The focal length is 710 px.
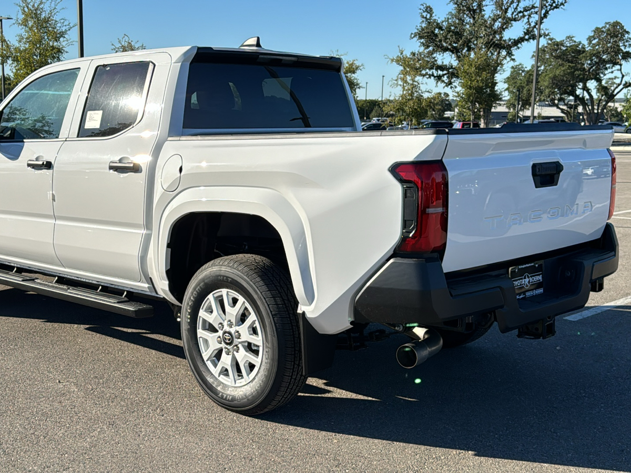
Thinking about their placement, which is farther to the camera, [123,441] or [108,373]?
[108,373]

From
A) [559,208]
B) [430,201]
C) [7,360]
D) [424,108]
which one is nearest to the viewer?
[430,201]

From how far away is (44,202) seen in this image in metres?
4.82

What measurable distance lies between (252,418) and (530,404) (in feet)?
5.21

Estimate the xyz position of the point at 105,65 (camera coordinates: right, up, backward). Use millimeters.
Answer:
(-1410, 1146, -4737)

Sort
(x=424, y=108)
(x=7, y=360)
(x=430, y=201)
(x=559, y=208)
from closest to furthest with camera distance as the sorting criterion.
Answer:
(x=430, y=201), (x=559, y=208), (x=7, y=360), (x=424, y=108)

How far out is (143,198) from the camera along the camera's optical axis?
164 inches

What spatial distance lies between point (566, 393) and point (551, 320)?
565 mm

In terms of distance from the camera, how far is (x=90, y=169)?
4.46 metres

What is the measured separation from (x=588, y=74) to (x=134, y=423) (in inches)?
3116

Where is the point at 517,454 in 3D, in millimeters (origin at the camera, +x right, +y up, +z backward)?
(980, -1057, -3495)

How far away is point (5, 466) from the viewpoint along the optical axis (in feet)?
10.6

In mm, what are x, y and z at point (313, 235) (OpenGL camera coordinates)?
(-12, 6, -3478)

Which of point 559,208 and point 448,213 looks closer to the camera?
point 448,213

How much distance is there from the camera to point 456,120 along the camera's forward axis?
50485 mm

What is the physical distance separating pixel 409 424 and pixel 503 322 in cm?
77

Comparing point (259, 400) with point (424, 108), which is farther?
point (424, 108)

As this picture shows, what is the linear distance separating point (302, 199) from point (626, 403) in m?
2.24

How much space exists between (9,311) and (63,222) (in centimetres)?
171

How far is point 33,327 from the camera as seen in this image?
18.0ft

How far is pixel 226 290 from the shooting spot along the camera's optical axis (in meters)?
3.88

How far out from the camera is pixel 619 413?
13.1 feet

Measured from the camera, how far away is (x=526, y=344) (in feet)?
17.2
